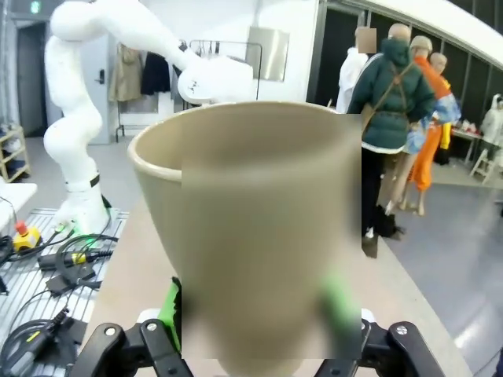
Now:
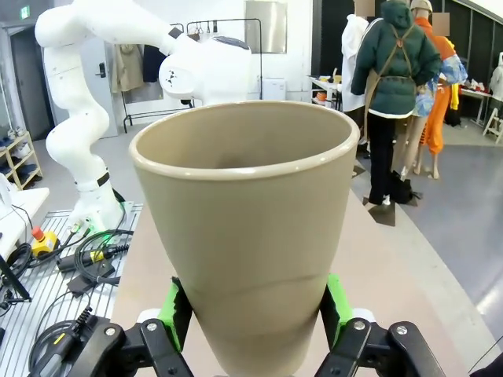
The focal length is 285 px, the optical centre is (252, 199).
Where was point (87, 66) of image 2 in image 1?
[87, 71]
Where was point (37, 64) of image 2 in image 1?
[39, 61]
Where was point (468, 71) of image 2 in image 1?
[461, 112]
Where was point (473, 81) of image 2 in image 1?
[465, 122]
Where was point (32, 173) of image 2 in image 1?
[20, 169]
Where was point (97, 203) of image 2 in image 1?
[85, 205]
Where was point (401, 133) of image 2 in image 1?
[389, 168]
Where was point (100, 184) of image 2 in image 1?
[92, 186]
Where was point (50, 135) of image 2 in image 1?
[50, 129]
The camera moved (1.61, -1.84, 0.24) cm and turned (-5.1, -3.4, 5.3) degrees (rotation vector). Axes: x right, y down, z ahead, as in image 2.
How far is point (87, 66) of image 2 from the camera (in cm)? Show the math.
In image 1: (87, 71)
Lens distortion: too large to triangulate
Depth by eye: about 301.5 cm
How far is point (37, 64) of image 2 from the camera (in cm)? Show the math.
In image 1: (39, 61)
Lens distortion: too large to triangulate
Depth by eye: about 352.9 cm
